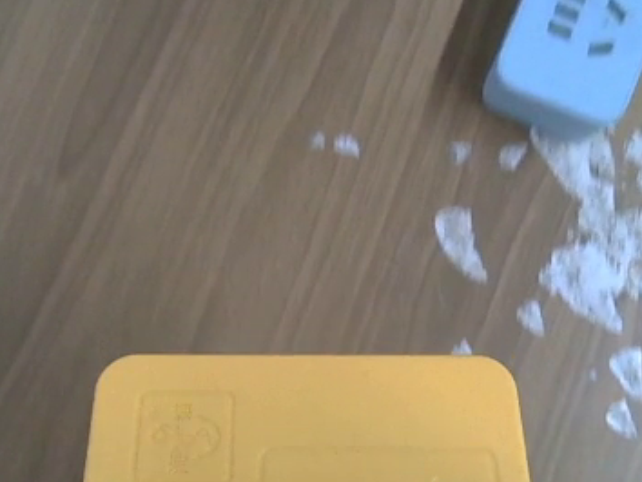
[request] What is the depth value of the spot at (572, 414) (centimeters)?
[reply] 24.1 cm
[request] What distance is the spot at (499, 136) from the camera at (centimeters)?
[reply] 25.6 cm
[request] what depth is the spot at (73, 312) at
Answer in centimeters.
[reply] 24.6 cm
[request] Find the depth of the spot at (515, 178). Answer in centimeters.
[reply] 25.4 cm
